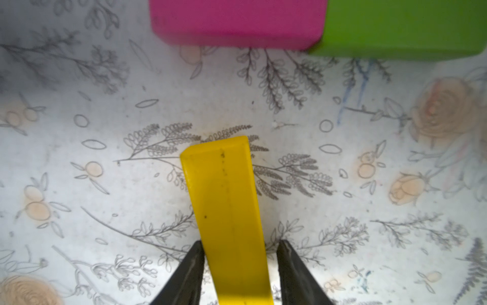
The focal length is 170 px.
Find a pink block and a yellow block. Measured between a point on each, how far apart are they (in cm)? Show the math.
Pink block: at (256, 23), depth ≈ 5.8 cm
Yellow block: at (229, 240), depth ≈ 8.3 cm
Difference across the image ≈ 8.2 cm
Depth difference = 8.3 − 5.8 = 2.5 cm
Straight-line distance = √(difference across the image² + depth difference²) = √(8.2² + 2.5²) = 8.6 cm
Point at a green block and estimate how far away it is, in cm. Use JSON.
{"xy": [420, 30], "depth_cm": 6.0}
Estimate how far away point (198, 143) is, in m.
0.085
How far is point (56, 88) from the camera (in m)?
0.078
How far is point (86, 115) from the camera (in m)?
0.081
